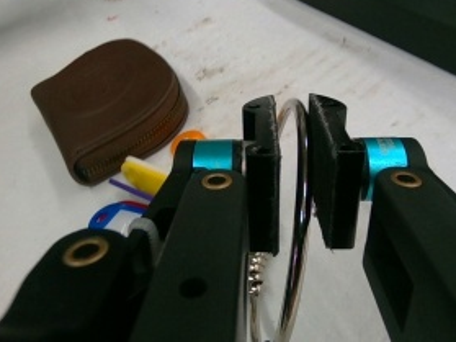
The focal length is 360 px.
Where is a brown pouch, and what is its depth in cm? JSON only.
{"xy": [110, 102], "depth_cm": 21.8}
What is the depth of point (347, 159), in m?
0.084
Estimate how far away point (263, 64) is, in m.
0.254
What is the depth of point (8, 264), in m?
0.190
